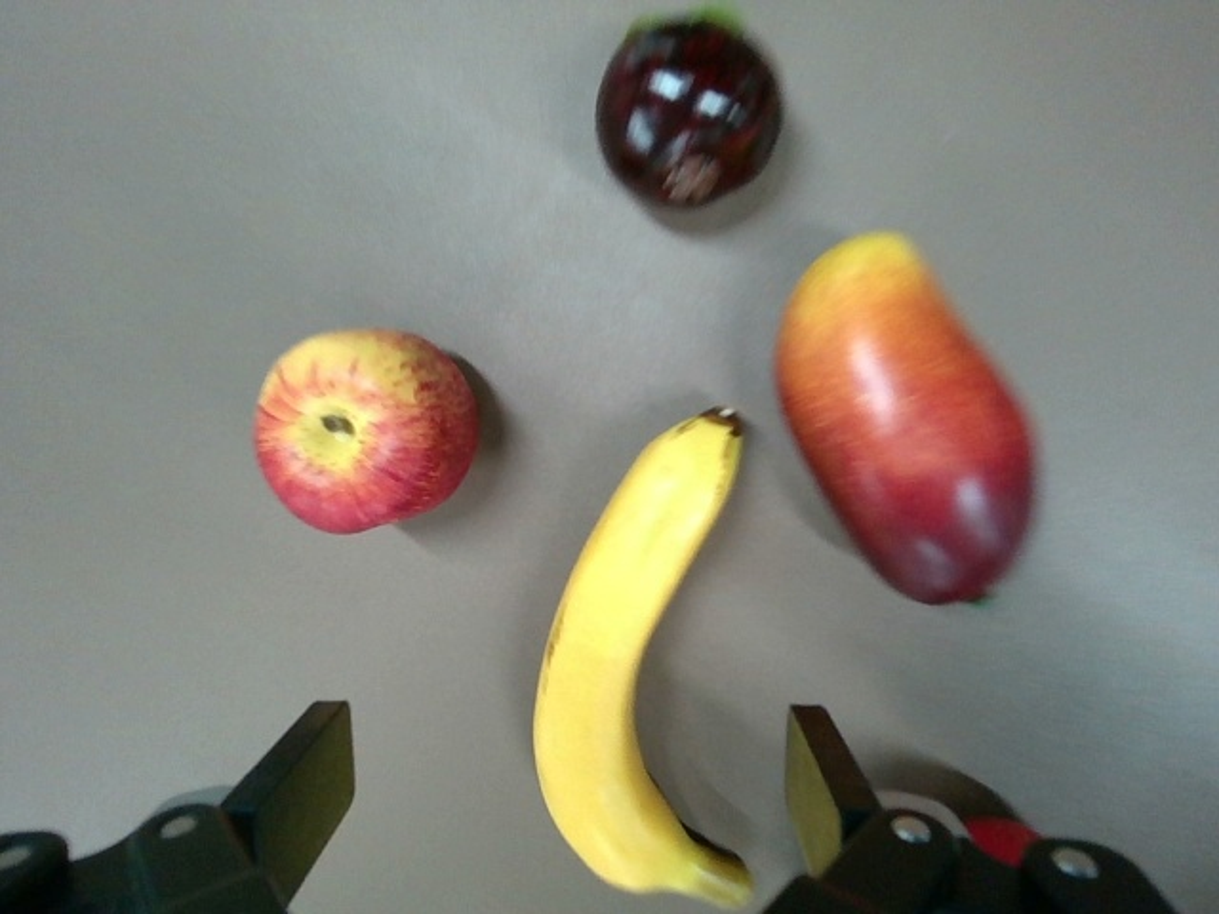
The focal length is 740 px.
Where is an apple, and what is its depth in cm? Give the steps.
Position in the image: (366, 429)
Edge pixels: (257, 445), (477, 413)
Apparent span = sqrt((477 - 257)^2 + (445 - 413)^2) = 222 px
True span: about 7.5 cm
Distance from the camera = focal length * true span / apparent span = 740 * 7.5 / 222 = 25.0 cm
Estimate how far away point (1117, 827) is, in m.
0.269
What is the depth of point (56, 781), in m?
0.357
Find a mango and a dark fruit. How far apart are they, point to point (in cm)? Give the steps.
Mango: at (911, 469), depth: about 21.6 cm
Dark fruit: at (686, 105), depth: about 22.6 cm
Difference across the image: about 12.9 cm
Depth difference = 22.6 - 21.6 = 1.0 cm
Distance = sqrt(difference across the image^2 + depth difference^2) = sqrt(12.9^2 + 1.0^2) = 12.9 cm
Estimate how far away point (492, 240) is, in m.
0.292
